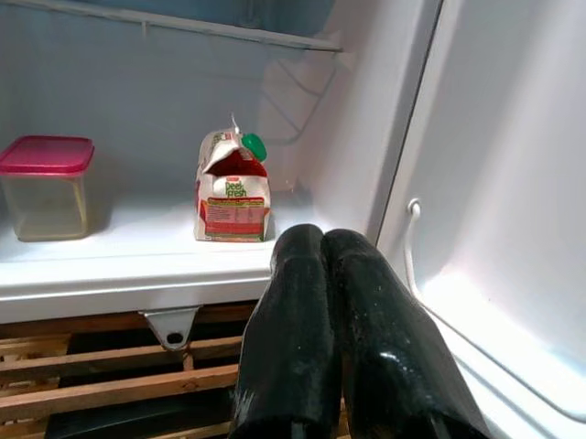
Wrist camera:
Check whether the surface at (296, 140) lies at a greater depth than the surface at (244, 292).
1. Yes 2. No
1
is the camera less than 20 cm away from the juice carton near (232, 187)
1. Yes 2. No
2
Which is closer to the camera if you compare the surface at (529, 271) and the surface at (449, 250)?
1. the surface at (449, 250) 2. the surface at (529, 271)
2
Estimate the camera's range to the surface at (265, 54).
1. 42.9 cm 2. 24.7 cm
1
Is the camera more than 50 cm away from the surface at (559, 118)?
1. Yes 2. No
2
